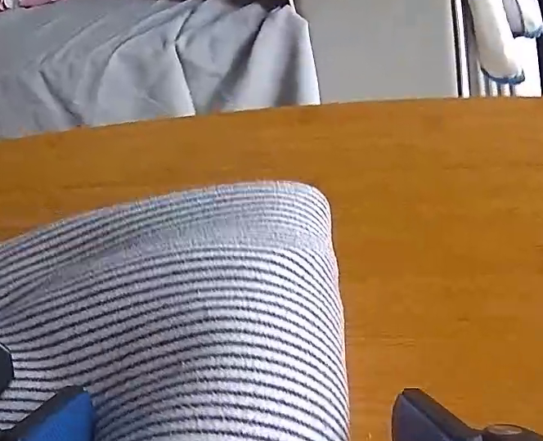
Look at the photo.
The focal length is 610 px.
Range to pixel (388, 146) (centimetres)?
35.1 cm.
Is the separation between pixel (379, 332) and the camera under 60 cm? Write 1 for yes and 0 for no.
1
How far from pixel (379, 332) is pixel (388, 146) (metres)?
0.144 m.
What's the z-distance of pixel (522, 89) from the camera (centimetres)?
112.5 cm.
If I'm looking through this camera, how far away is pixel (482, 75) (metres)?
0.960 m.
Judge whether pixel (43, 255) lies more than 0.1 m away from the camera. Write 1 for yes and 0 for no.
1
